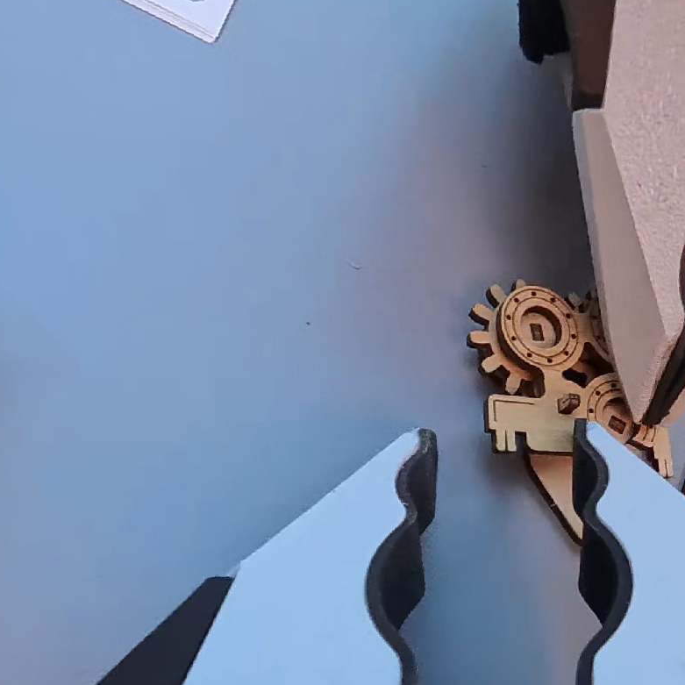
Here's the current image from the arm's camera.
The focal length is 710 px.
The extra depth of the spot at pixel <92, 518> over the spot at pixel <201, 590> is four centimetres.
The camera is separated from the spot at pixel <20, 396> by fifteen centimetres.
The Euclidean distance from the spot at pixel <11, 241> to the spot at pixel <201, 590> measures nine centimetres.
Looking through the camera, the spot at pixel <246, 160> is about eighteen centimetres away.
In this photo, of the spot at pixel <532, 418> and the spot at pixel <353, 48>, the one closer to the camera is the spot at pixel <532, 418>.
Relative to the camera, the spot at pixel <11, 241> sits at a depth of sixteen centimetres.
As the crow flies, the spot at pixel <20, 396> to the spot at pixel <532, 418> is ten centimetres.
